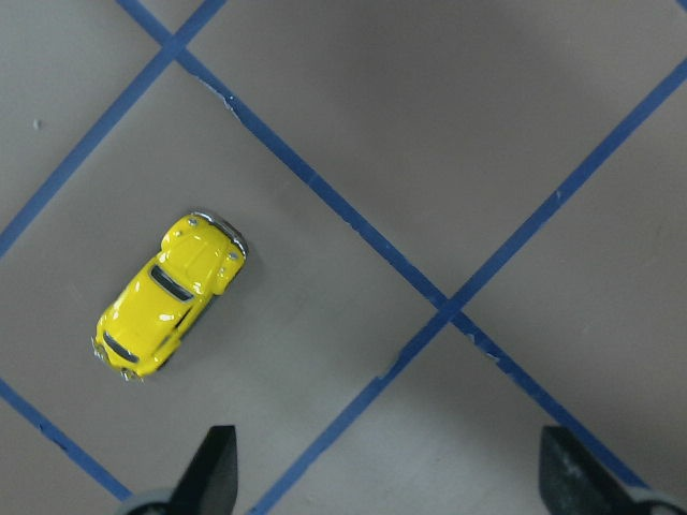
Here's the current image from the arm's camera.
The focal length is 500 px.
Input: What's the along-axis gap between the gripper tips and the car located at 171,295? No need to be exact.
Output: 13 cm in the pointing direction.
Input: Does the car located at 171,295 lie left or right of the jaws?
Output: Going by the photo, left.
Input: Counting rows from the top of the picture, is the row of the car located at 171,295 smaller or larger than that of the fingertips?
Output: The row number is smaller for the car located at 171,295.
